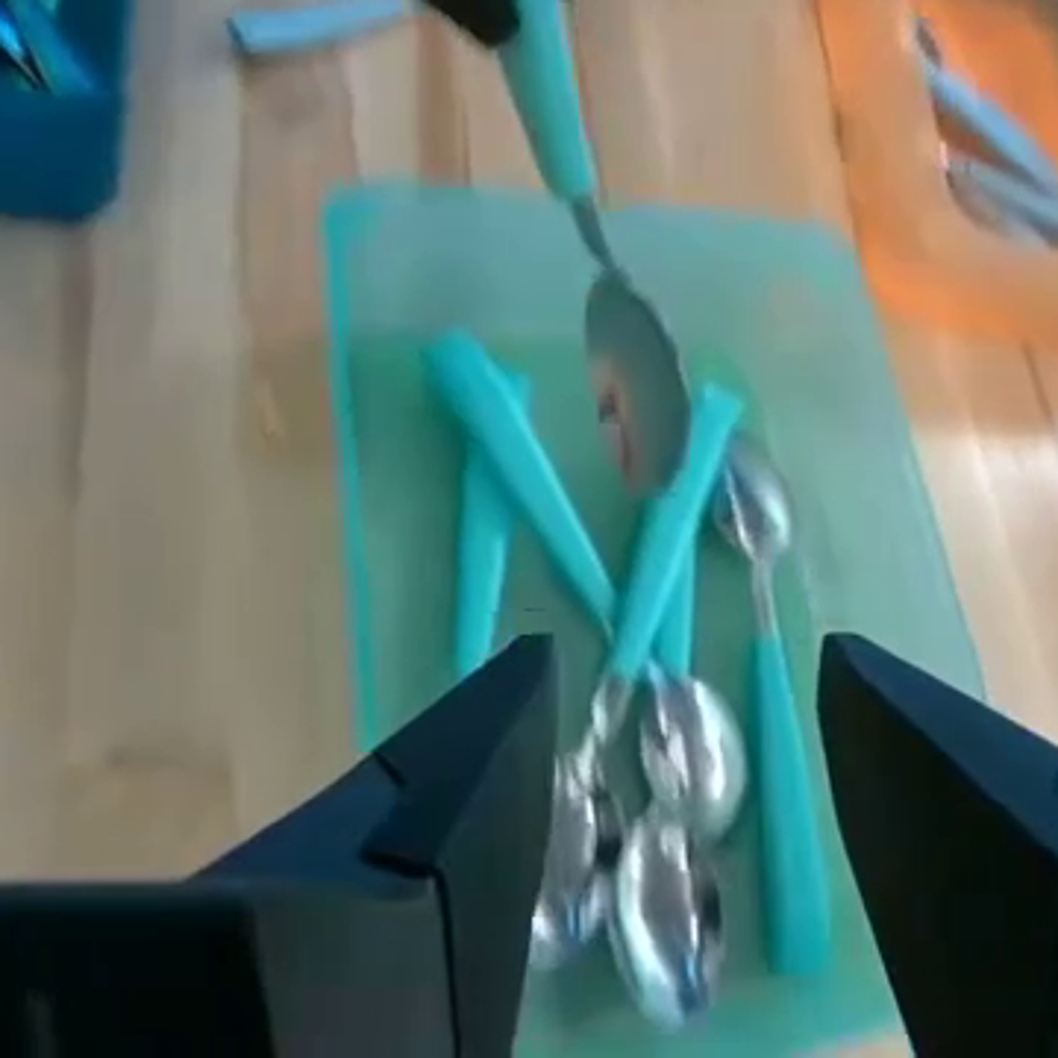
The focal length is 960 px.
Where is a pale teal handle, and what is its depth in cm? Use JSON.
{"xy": [465, 377], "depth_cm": 31.6}
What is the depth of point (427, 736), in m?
0.08
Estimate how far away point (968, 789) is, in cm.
7.1
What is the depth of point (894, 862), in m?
0.09
